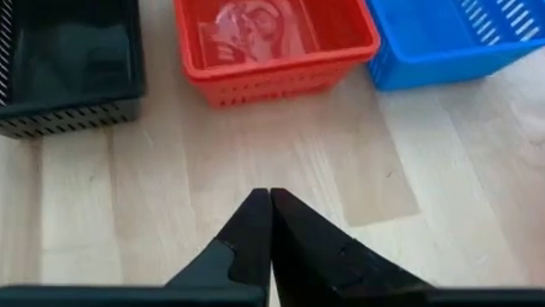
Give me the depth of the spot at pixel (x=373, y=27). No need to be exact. Depth: 23 centimeters.
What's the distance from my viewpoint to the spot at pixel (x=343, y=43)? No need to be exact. 26 centimeters from the camera.
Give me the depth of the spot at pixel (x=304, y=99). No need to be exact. The spot at pixel (x=304, y=99) sits about 28 centimeters away.
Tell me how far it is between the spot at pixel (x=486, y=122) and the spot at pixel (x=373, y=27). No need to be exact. It comes to 12 centimeters.
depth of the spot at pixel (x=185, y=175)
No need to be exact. Approximately 25 centimeters.
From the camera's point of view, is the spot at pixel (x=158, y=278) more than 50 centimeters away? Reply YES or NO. NO
